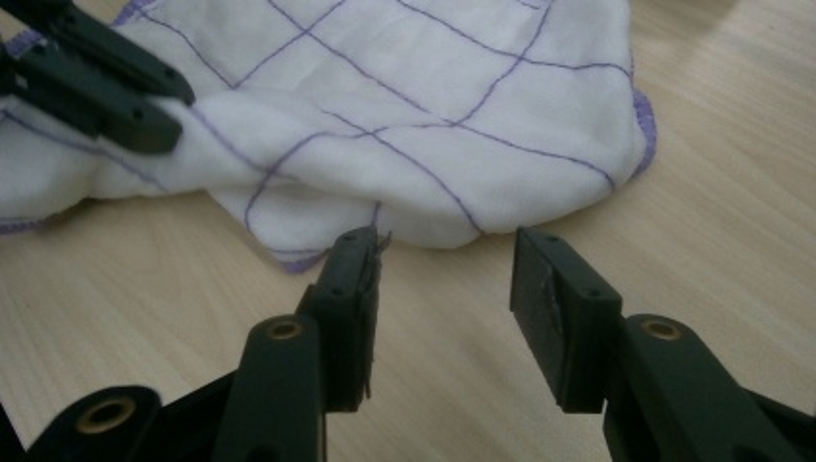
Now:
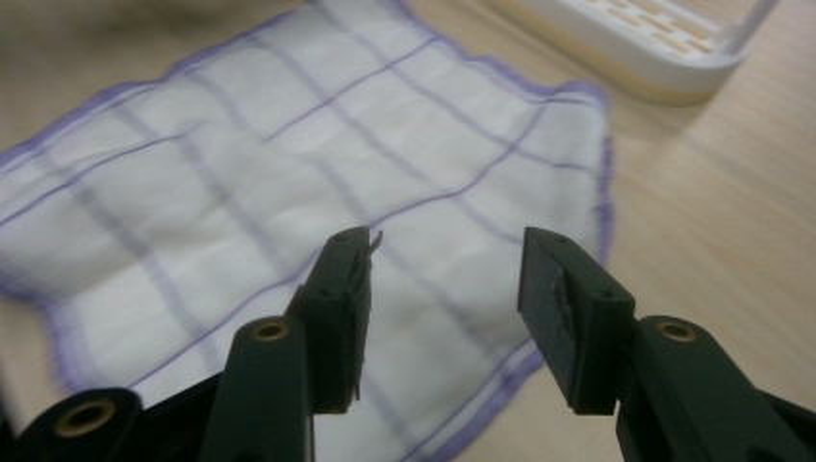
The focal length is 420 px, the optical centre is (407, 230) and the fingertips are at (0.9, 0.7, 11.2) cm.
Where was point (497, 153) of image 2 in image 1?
[503, 66]
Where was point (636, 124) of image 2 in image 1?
[658, 22]
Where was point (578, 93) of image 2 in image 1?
out of view
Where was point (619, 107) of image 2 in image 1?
[638, 3]
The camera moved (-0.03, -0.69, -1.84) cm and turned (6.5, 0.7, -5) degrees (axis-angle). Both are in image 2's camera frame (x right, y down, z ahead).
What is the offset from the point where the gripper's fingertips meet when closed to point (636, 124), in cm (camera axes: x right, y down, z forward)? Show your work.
Same point in image 1: (658, 22)
Lens distortion: small
Without the rotation = (658, 22) rotated by (-6.5, -0.7, 5) degrees = (654, 100)
Shift in y = 100 - 124 = -24 px
Pixels from centre = 100 - 230 = -130 px
Depth = (focal length * move down - pixels from centre * move ahead) / shift = (420 * (-0.69) - (-130) * (-1.84)) / (-24) = (-289.8 - 239.2) / (-24) = -529 / (-24) = 22.0 cm
Right of the camera = (x - centre x) * depth / focal length = (636 - 407) * 22.0 / 420 = 12.0 cm
Down from the camera = (y - centre y) * depth / focal length = (124 - 230) * 22.0 / 420 = -5.6 cm
Offset = (right, down, depth) - fingertips = (12.0, -5.6, 22.0) - (0.9, 0.7, 11.2) = (11.1, -6.3, 10.8) cm
Would closing now pinch that exact spot? no
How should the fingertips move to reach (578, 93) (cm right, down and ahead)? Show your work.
Same point in image 1: out of view, so can't triangulate
Estimated depth: about 23.4 cm
Right of the camera = (x - centre x) * depth / focal length = (578 - 407) * 23.4 / 420 = 9.5 cm
Down from the camera = (y - centre y) * depth / focal length = (93 - 230) * 23.4 / 420 = -7.6 cm
Offset = (right, down, depth) - fingertips = (9.5, -7.6, 23.4) - (0.9, 0.7, 11.2) = (8.6, -8.3, 12.2) cm
Would closing now pinch that exact spot? no
